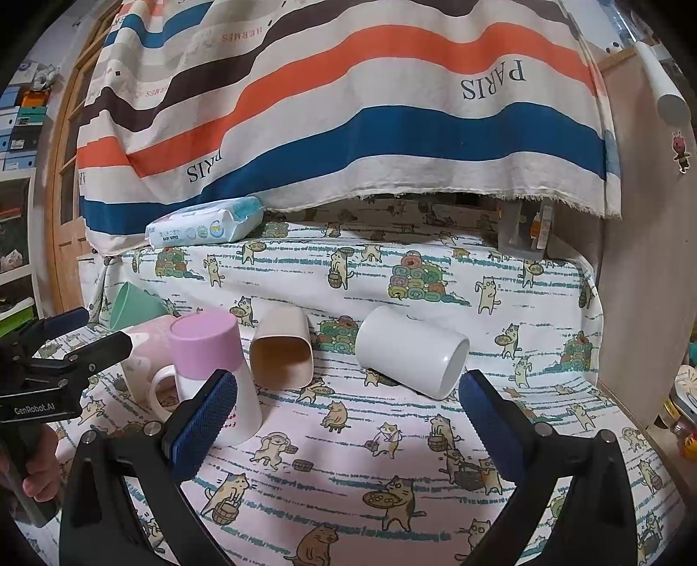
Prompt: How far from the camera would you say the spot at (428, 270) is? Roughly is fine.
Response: 326 millimetres.

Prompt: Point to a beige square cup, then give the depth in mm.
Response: (283, 353), 333 millimetres

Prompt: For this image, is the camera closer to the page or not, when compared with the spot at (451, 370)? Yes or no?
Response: Can't see any page.

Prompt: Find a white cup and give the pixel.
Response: (412, 351)

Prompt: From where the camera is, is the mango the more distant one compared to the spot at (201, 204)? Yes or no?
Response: Mango not found.

